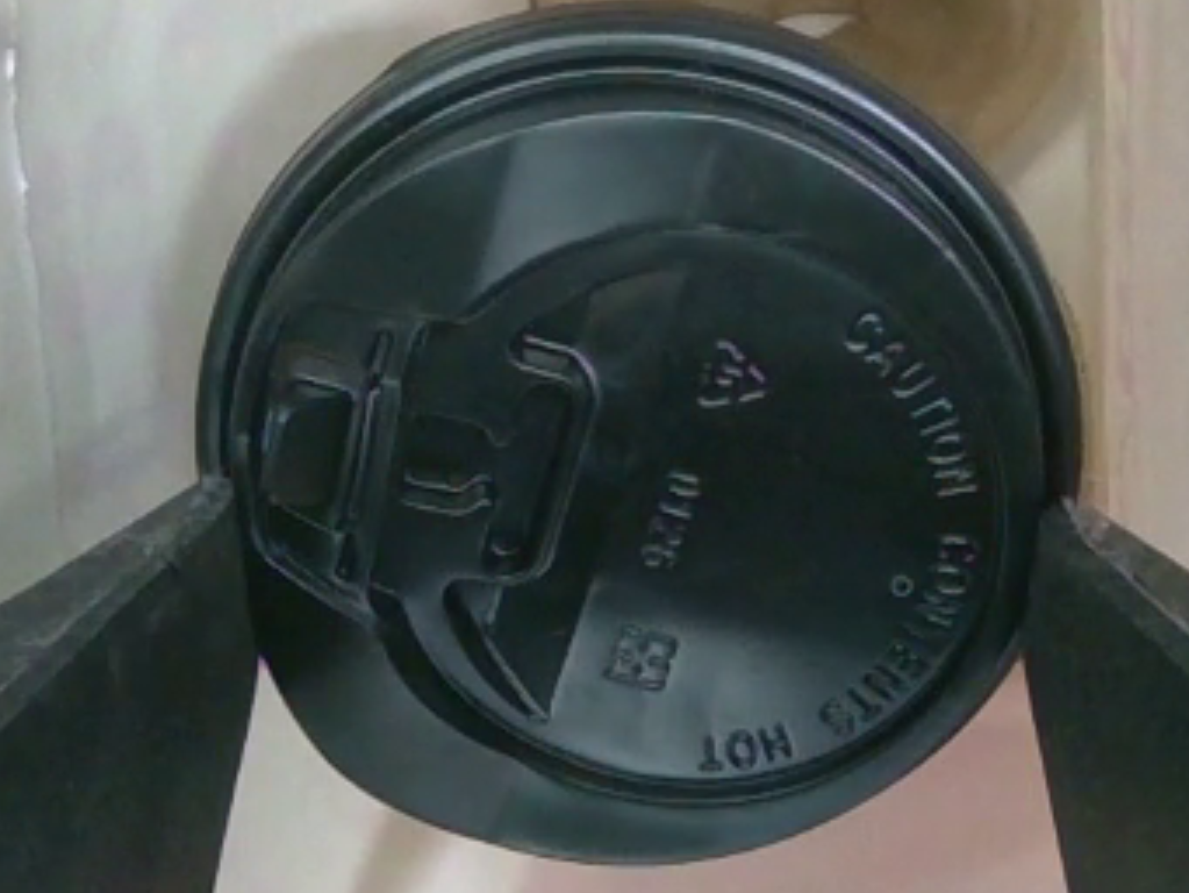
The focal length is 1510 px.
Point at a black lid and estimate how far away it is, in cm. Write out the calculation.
Position in the image: (643, 388)
Endpoints: (203, 434), (1075, 434)
Apparent size = 1075 - 203 = 872 px
Physical size ≈ 8.1 cm
Depth = focal length · physical size / apparent size = 1510 · 8.1 / 872 = 14.0 cm
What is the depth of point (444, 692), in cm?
14.4
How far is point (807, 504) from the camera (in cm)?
14.2
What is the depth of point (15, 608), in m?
0.108
